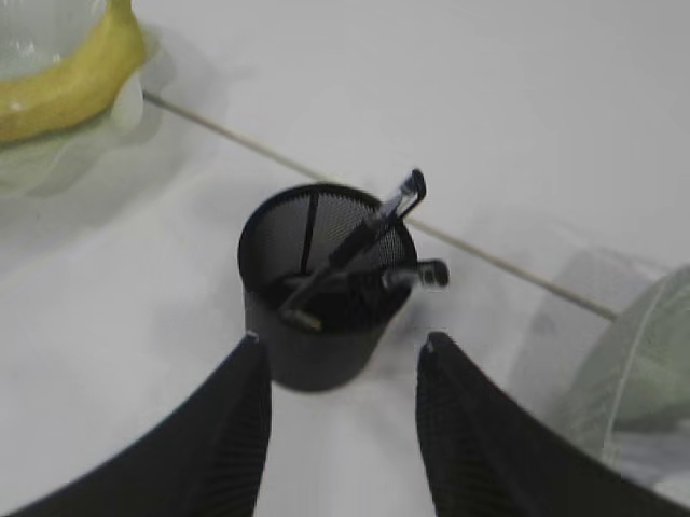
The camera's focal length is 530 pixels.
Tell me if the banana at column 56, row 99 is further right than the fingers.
no

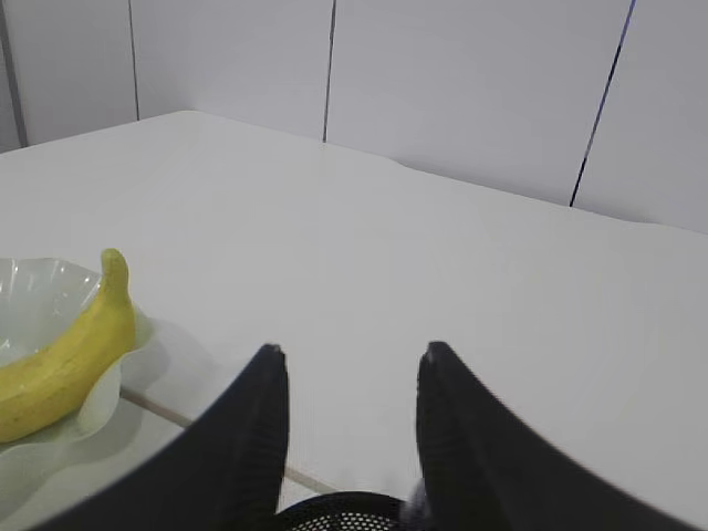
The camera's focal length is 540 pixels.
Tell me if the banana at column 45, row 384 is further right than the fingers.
no

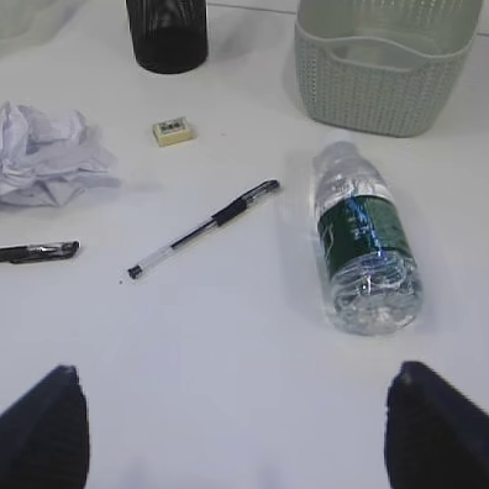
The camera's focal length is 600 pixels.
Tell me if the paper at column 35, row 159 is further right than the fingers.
no

